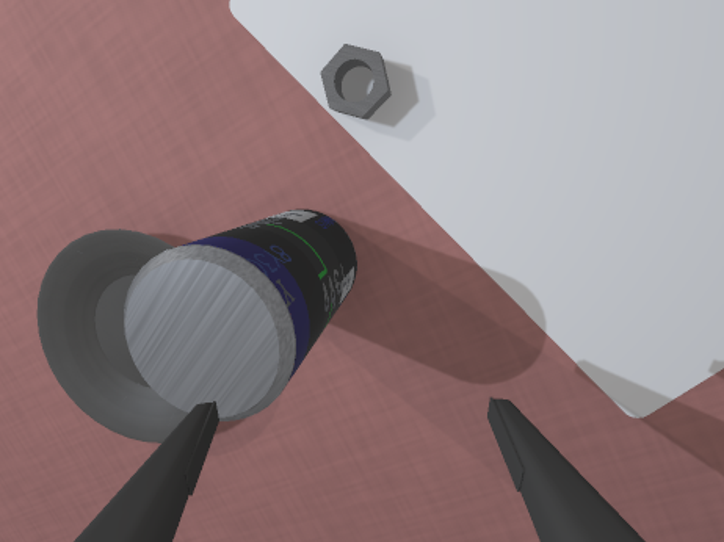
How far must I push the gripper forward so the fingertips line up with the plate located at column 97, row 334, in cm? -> The fingertips would draw even with the plate located at column 97, row 334 after a forward move of 16 centimetres.
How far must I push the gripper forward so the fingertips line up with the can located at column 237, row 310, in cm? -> The fingertips would draw even with the can located at column 237, row 310 after a forward move of 3 centimetres.
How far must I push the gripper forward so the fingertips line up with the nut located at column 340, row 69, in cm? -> The fingertips would draw even with the nut located at column 340, row 69 after a forward move of 15 centimetres.
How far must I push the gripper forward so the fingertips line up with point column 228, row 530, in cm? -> The fingertips would draw even with point column 228, row 530 after a forward move of 12 centimetres.
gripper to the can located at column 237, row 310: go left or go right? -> To reach the can located at column 237, row 310, the hand has to go left.
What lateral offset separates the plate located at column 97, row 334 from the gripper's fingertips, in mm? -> The off-center distance of the plate located at column 97, row 334 from the gripper centerline is 182 millimetres left.
